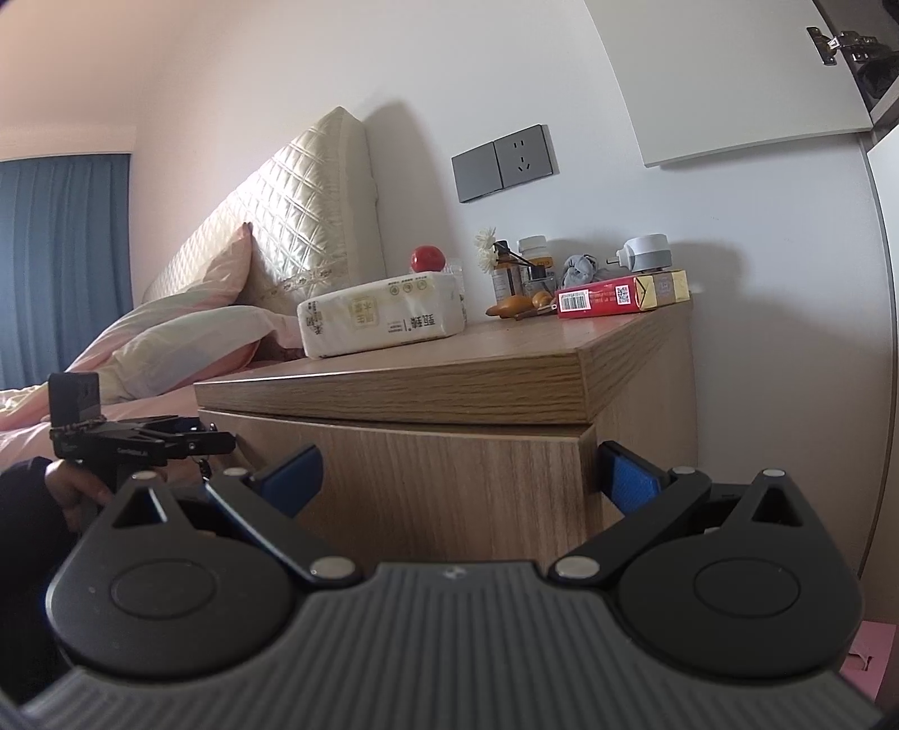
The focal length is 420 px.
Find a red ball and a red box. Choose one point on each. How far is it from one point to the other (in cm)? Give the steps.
Red ball: at (426, 257), depth ≈ 37.6 cm
Red box: at (638, 292), depth ≈ 22.2 cm
Difference across the image ≈ 14.1 cm
Depth difference = 37.6 - 22.2 = 15.4 cm
Straight-line distance = sqrt(difference across the image^2 + depth difference^2) = sqrt(14.1^2 + 15.4^2) = 20.9 cm
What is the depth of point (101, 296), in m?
2.106
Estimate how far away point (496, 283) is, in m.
0.577
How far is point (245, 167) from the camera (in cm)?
106.1
